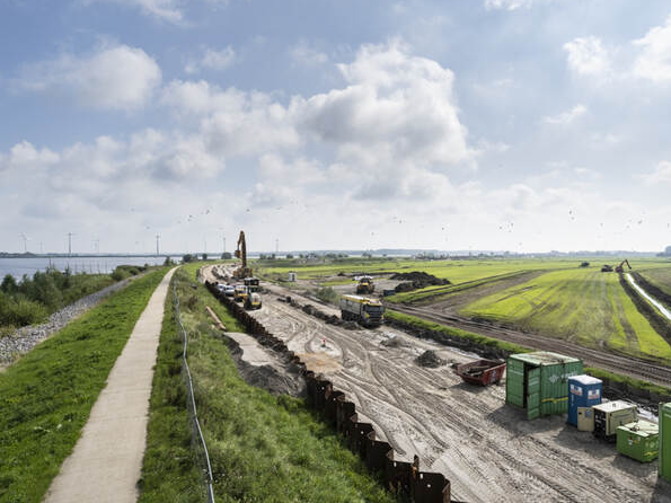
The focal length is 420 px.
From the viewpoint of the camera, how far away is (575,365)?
2209 cm

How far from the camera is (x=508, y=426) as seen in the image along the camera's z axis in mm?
19866

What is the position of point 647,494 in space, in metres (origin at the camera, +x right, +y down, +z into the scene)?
(10.83, 8.45, 13.93)

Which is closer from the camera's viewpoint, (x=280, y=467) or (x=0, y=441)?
(x=280, y=467)

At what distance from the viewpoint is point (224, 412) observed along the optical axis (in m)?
16.1

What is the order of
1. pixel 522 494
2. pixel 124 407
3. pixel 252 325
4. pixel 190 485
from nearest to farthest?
pixel 190 485 → pixel 522 494 → pixel 124 407 → pixel 252 325

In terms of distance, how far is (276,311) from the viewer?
5605 cm

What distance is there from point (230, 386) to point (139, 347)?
34.2 feet

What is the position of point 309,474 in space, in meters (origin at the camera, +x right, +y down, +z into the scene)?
(-0.76, 6.96, 13.16)

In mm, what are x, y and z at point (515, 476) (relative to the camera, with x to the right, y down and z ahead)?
(6744, 8410, 15276)

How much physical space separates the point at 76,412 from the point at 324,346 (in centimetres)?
2178

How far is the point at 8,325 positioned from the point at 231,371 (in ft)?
112

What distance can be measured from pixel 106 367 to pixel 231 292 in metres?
41.8

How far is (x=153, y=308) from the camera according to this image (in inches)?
1963

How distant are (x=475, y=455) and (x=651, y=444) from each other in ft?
22.6

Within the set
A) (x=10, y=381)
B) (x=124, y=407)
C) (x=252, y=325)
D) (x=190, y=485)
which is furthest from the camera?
(x=252, y=325)

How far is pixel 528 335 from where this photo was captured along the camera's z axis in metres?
39.9

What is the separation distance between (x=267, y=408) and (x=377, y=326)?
27106mm

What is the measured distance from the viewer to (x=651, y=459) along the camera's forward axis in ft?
52.4

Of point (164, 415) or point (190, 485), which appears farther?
point (164, 415)

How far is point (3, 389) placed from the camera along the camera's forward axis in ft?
73.7

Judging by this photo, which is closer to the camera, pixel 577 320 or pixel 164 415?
pixel 164 415

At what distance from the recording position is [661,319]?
152ft
